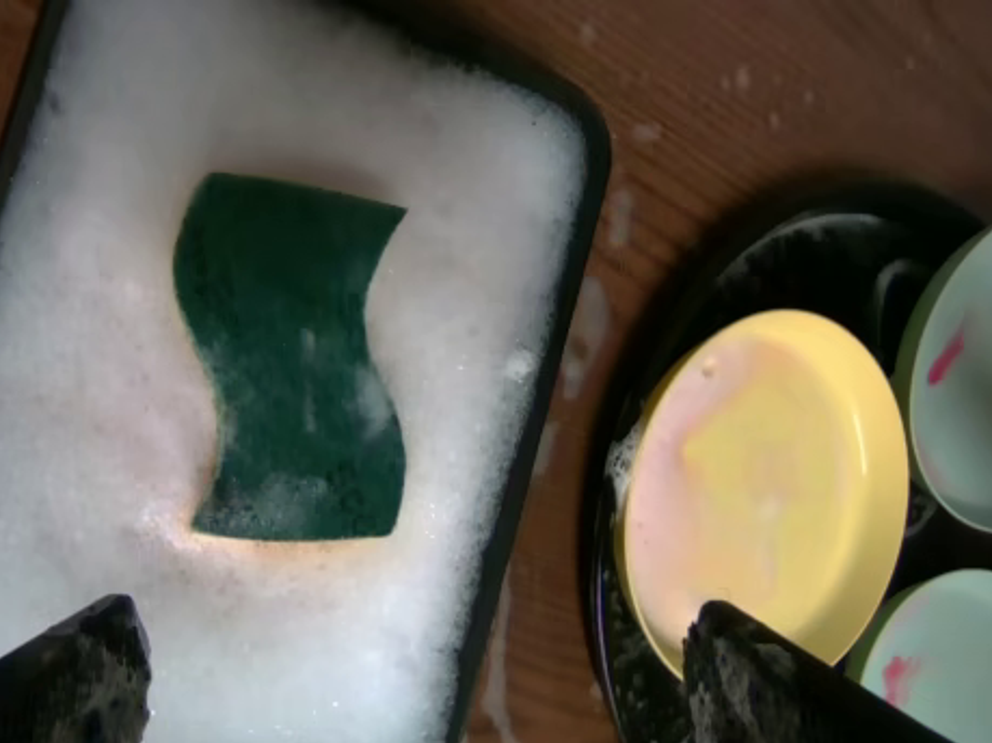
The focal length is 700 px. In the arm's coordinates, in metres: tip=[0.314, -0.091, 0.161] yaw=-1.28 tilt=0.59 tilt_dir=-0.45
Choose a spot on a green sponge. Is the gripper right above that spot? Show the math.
Green sponge: pixel (295, 357)
Where the gripper would land: (235, 482)
Offset right in the picture ~ 0.018 m
Offset up in the picture ~ 0.039 m
Picture right, in the arm's axes = (cos(yaw), sin(yaw)) = (cos(-1.28), sin(-1.28)) = (0.287, -0.958)
Picture up, in the arm's axes = (-sin(yaw), cos(yaw)) = (0.958, 0.287)
Move = offset right * picture right + offset up * picture up = 0.018 * (0.287, -0.958) + 0.039 * (0.958, 0.287) = (0.043, -0.006) m
Goal = tip + move = (0.314, -0.091) + (0.043, -0.006) = (0.357, -0.097) m
Distance to move = sqrt(0.043**2 + (-0.006)**2) = 0.043 m
Lined up (within 0.02 m)? 0.043 >= 0.02, so no
